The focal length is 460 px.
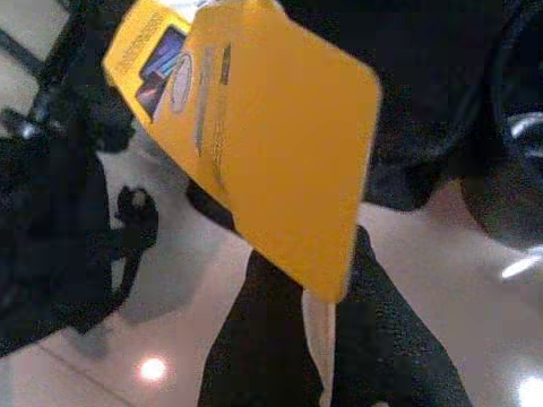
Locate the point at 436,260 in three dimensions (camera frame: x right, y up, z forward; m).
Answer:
(0.224, -0.078, 0.625)

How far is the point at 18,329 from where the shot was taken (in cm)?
57.3

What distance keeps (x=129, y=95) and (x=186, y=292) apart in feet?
1.864

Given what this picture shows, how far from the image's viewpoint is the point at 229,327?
0.068 m

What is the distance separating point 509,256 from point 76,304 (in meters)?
0.586

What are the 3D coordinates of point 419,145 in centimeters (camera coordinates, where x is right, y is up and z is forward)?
(13.4, 5.3, 41.8)

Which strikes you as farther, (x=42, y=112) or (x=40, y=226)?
(x=42, y=112)

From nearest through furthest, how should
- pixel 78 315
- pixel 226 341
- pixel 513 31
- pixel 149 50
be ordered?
pixel 226 341 → pixel 149 50 → pixel 513 31 → pixel 78 315

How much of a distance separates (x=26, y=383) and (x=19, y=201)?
0.404 m

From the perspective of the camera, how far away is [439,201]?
25.01 inches

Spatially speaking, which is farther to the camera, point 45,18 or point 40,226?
point 45,18

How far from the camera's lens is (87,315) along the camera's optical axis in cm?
65.5

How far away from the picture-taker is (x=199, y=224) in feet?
2.329

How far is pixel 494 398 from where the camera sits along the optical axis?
1.925ft

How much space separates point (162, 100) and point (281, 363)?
10.9cm

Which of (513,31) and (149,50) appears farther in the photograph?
(513,31)

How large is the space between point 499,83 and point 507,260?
290mm

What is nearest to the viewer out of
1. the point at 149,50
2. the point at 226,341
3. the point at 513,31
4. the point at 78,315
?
the point at 226,341

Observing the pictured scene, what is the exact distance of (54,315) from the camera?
0.603 metres

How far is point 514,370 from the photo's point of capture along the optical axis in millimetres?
587

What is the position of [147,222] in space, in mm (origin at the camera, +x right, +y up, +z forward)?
(-187, -29, 693)

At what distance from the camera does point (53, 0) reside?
2.371 ft

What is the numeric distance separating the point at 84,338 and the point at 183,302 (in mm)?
171
